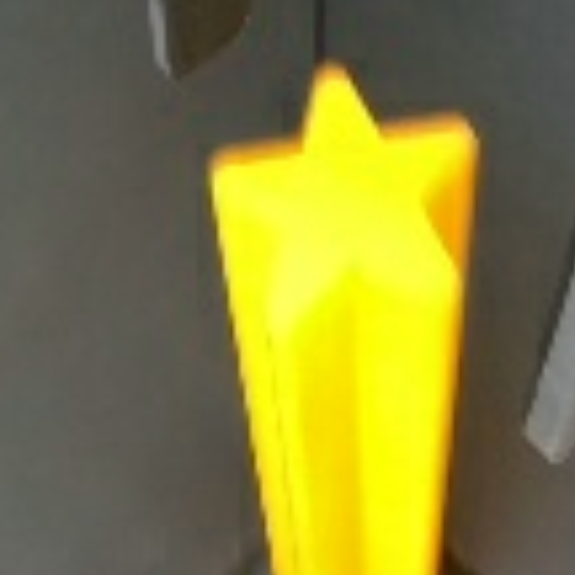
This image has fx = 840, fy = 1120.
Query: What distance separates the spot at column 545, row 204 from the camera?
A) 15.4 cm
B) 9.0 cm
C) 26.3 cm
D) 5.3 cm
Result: C) 26.3 cm
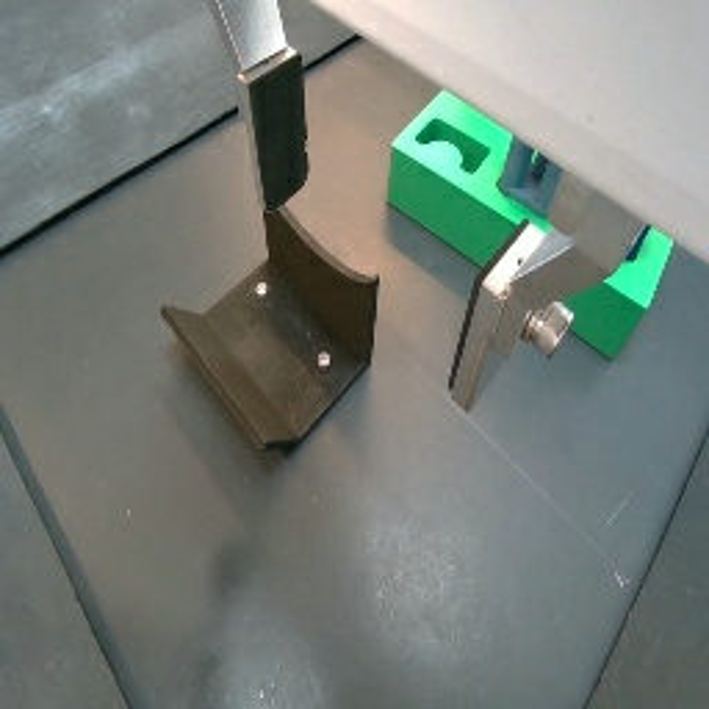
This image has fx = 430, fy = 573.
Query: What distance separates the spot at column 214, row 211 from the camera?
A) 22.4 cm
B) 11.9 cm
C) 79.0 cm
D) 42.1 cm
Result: D) 42.1 cm
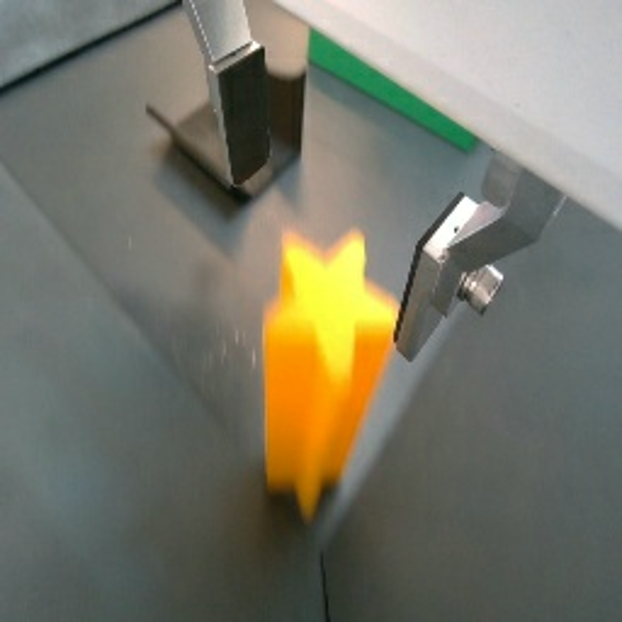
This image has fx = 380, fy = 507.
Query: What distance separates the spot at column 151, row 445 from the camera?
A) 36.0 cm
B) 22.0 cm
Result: B) 22.0 cm
